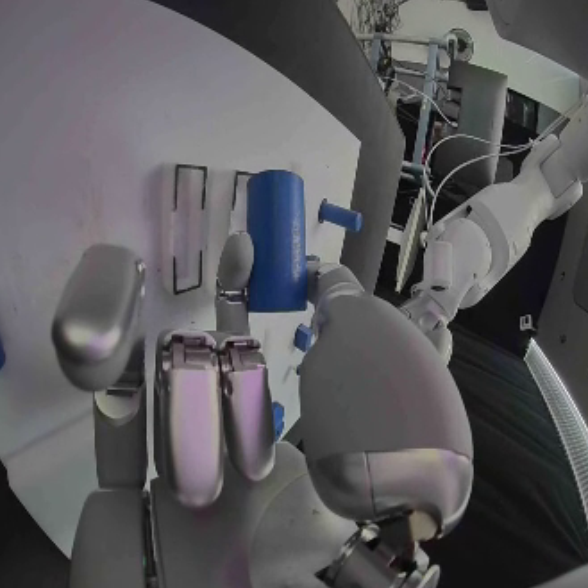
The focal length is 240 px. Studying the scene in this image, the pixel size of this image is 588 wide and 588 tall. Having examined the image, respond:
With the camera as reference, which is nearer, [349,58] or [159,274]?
[159,274]

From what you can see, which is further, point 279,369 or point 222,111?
point 279,369

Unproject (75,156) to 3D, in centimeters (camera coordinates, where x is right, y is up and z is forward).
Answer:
(-8.9, 4.8, 6.8)

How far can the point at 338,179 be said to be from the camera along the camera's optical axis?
10.80 inches

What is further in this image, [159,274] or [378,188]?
[378,188]

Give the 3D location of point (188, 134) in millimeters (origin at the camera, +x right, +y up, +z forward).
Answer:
(-56, 70, 111)

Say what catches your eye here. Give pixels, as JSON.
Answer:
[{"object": "cylinder", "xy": [276, 238]}]

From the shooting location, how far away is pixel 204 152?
0.405ft

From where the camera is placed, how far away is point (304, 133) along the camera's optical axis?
0.195 m

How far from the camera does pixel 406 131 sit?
1.763m

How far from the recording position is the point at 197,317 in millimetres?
155

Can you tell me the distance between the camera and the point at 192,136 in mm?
114

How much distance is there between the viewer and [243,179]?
13.2 centimetres

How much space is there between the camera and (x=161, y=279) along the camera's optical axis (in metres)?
0.124

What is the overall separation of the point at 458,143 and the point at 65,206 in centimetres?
159.0

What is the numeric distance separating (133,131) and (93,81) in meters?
0.027

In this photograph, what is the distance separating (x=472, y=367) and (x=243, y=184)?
220.2 cm

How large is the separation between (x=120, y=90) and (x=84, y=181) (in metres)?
0.037
